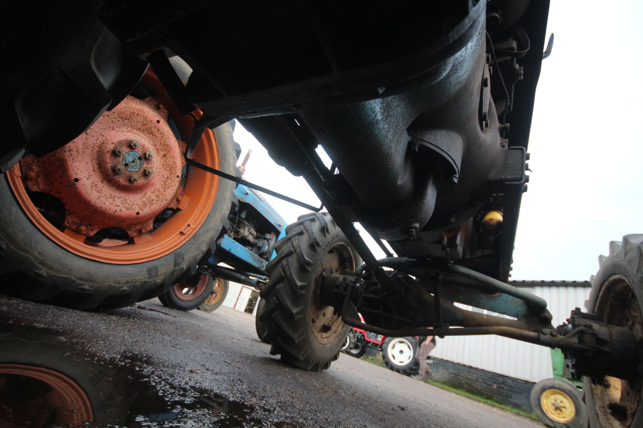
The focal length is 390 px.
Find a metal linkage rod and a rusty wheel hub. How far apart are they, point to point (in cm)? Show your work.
Metal linkage rod: pixel (465, 330), depth ≈ 166.2 cm
Rusty wheel hub: pixel (114, 171), depth ≈ 161.4 cm
Gap across the image ≈ 161.9 cm
Depth gap = 166.2 - 161.4 = 4.8 cm
Total distance = √(gap across the image² + depth gap²) = √(161.9² + 4.8²) = 162.0 cm
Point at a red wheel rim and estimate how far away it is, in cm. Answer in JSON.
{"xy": [136, 230], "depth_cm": 181.5}
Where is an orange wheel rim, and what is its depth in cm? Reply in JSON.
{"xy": [168, 229], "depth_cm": 192.2}
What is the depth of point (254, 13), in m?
0.691
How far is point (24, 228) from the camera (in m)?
1.406
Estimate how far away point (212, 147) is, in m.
2.059
